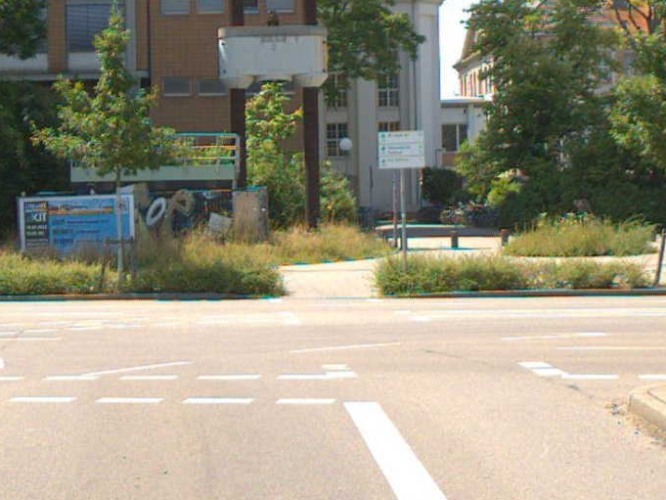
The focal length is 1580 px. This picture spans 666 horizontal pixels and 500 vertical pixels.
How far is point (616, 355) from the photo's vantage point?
49.6 ft

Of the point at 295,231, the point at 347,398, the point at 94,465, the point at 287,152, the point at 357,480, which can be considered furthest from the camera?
the point at 287,152

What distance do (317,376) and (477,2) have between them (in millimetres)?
60314

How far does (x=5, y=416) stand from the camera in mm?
11063

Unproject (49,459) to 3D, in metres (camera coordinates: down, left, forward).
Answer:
(1.16, 1.65, 9.18)

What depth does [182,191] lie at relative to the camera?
149 ft

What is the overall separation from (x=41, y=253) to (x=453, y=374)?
30802 mm

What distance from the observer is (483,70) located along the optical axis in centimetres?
7220

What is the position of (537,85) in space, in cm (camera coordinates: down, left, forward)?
(-692, -902, 6978)

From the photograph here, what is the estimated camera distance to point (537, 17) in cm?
6486

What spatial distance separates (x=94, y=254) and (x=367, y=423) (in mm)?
32958

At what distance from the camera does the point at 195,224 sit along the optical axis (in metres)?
45.4

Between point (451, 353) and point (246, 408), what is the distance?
4.70m

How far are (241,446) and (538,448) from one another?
1782 millimetres

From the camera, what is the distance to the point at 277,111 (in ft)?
199

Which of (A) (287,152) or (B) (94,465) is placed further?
(A) (287,152)

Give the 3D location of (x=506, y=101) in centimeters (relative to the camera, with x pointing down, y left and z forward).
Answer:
(-648, -790, 7226)

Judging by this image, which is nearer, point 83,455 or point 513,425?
point 83,455

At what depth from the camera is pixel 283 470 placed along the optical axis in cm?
882

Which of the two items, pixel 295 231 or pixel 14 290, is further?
pixel 295 231

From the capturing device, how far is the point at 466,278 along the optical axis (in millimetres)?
33540

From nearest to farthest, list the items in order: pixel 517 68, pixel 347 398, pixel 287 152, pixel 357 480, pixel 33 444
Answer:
pixel 357 480 → pixel 33 444 → pixel 347 398 → pixel 287 152 → pixel 517 68

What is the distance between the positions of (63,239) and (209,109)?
94.7 ft
